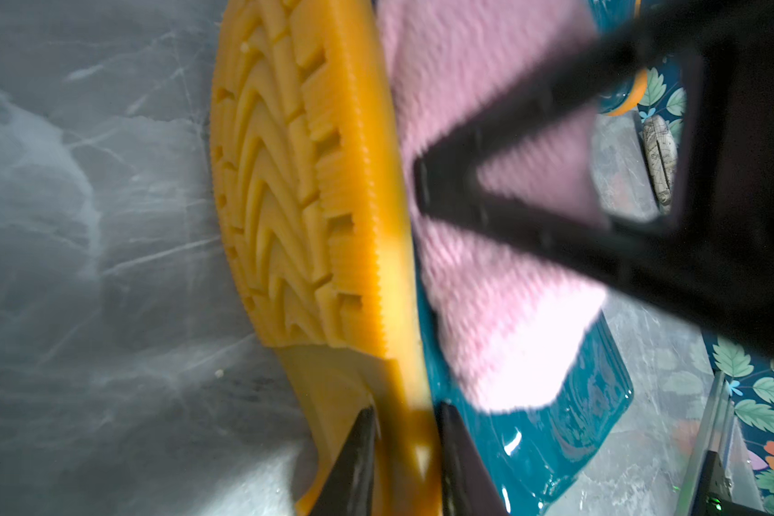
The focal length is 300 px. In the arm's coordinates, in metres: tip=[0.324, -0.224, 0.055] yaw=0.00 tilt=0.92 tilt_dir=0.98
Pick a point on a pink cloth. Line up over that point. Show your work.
Pink cloth: pixel (467, 28)
Going straight down, the gripper lands at: (353, 397)
Error right in the image ≈ -0.024 m (measured parallel to the ground, though from here the point appears right of the landing spot)
Error up in the image ≈ 0.080 m
Image right, in the arm's axes = (cos(yaw), sin(yaw)) = (cos(0.00), sin(0.00)) = (1.000, 0.000)
Image up, in the arm's axes = (-sin(yaw), cos(yaw)) = (0.000, 1.000)
Move = error right × image right + error up × image up = -0.024 × (1.000, 0.000) + 0.080 × (0.000, 1.000) = (-0.024, 0.080) m
Goal = tip + move = (0.324, -0.224) + (-0.024, 0.080) = (0.300, -0.144) m
Length of the move = √((-0.024)² + 0.080²) = 0.084 m
Lined up to begin with (within 0.02 m)? 0.084 ≥ 0.02, so no
